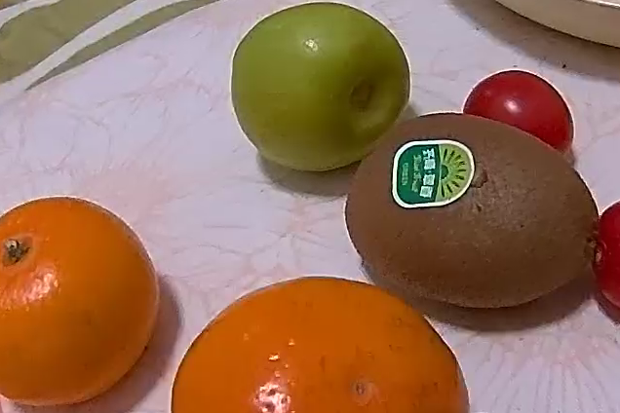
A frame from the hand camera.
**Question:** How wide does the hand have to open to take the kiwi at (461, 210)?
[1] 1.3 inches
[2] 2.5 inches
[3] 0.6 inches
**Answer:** 2

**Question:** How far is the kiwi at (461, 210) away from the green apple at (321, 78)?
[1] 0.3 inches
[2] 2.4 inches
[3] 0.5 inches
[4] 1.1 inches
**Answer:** 2

